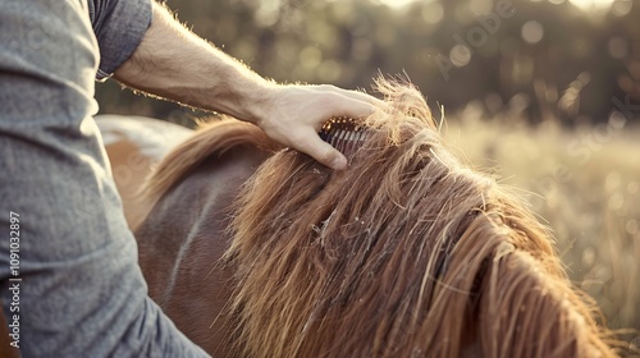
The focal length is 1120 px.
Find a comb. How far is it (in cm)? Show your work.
Location: (343, 134)
Edges: (323, 125), (364, 141)
Span in the image = √((364 − 323)² + (141 − 125)²) = 44 px
True span ≈ 6.5 cm
Distance from the camera = focal length × true span ÷ span in the image = 1120 × 6.5 ÷ 44 = 165.5 cm
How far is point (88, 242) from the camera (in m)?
1.29
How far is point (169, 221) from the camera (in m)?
1.95
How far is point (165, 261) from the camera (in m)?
1.91
